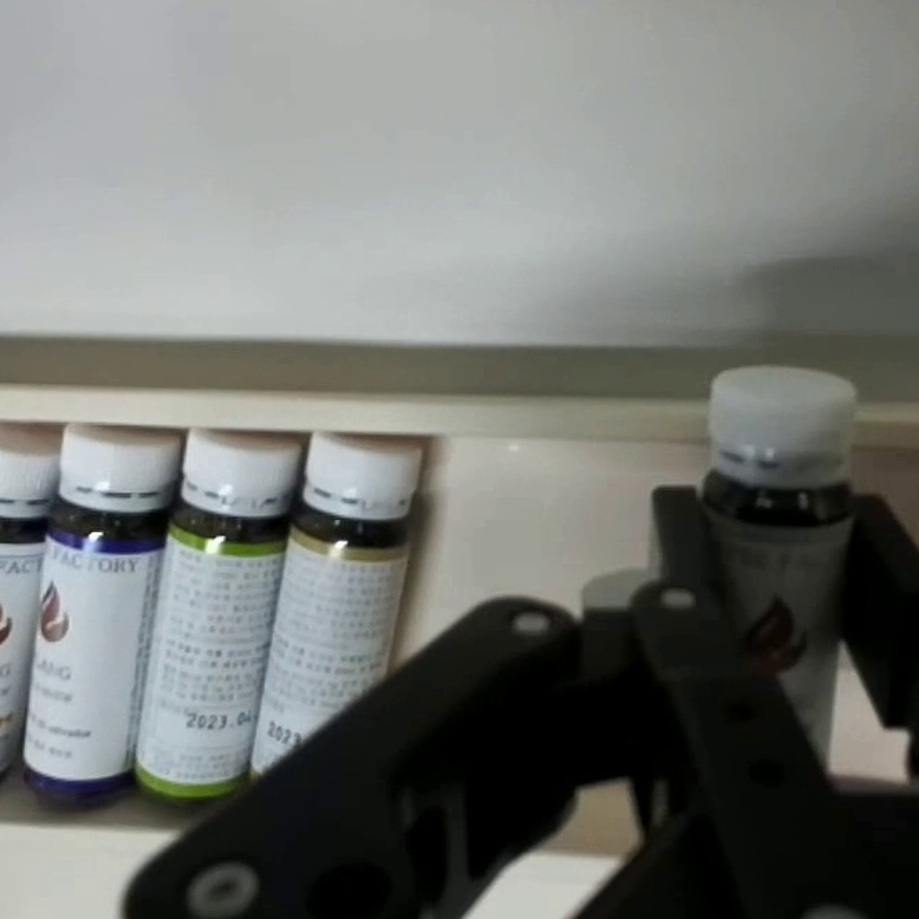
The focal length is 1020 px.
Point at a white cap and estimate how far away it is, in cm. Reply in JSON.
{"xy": [782, 420], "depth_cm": 15.6}
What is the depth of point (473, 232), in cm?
20.7
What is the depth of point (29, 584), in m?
0.207
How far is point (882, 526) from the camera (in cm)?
15.5
